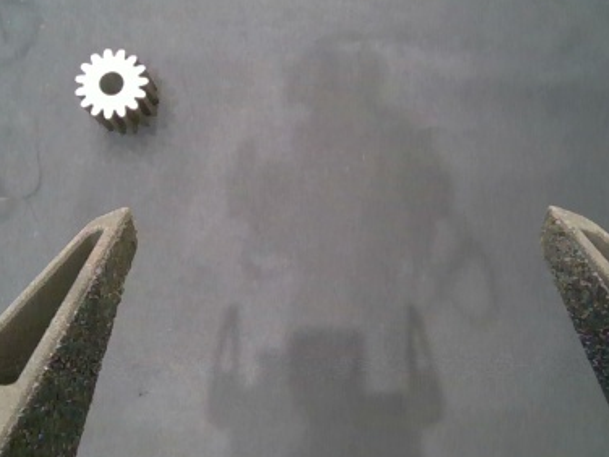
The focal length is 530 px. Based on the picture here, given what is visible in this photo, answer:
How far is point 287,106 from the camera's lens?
1.075 ft

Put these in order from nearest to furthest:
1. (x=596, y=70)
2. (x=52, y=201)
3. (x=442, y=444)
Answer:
(x=442, y=444) → (x=52, y=201) → (x=596, y=70)

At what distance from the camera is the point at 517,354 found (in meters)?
0.304

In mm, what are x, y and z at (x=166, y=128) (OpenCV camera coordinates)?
(-86, -61, 324)

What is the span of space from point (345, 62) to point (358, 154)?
0.198 feet

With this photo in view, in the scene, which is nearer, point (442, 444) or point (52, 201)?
point (442, 444)

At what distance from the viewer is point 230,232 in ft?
1.029

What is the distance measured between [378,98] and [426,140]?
40 millimetres

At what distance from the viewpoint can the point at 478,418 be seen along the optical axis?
0.976 feet

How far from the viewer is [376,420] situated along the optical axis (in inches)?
11.66

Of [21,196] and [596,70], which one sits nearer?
[21,196]

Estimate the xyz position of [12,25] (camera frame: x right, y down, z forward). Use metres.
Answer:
(-0.188, -0.130, 0.334)

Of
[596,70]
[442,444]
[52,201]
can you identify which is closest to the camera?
[442,444]

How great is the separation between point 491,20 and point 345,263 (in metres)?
0.181

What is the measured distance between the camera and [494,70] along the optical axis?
1.096ft

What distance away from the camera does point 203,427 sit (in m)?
0.294

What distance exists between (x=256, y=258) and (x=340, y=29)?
0.154 metres

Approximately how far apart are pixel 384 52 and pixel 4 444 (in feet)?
1.033

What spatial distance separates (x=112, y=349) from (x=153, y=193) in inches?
3.74

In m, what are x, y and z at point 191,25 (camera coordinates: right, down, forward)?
(-0.072, -0.129, 0.336)

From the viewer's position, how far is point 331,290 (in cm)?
30.9

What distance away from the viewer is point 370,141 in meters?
0.325
